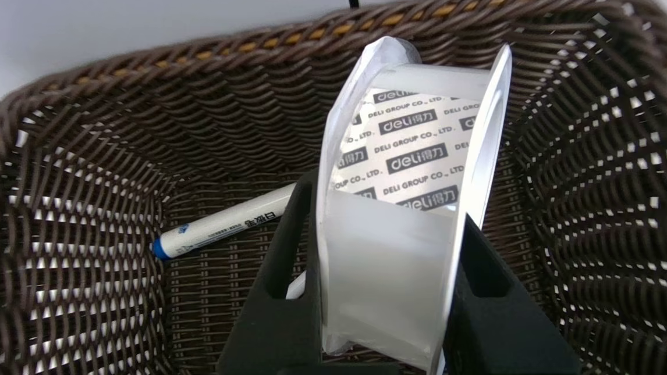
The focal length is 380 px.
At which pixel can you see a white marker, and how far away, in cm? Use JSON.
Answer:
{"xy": [223, 223], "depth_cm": 23.8}

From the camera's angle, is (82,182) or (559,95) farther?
(82,182)

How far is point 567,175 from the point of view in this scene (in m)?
0.186

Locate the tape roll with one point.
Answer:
[415,143]

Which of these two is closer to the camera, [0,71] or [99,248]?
[0,71]

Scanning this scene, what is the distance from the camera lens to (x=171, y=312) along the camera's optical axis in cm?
23.7

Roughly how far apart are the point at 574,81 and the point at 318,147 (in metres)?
0.136

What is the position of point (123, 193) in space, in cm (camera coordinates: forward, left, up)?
(23.2, 13.0, -0.4)

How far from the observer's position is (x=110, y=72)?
0.561 ft

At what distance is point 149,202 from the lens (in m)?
0.248

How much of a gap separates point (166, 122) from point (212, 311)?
119mm

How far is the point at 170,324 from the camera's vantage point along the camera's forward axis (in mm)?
235

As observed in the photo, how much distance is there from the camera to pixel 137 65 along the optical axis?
6.67 inches

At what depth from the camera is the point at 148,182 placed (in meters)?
0.242

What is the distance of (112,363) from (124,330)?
0.058 ft

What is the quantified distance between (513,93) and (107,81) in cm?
19.8

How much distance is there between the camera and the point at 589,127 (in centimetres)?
17.1

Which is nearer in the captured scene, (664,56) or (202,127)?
(664,56)

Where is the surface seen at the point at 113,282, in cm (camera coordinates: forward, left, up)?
(21.4, 12.6, -5.4)
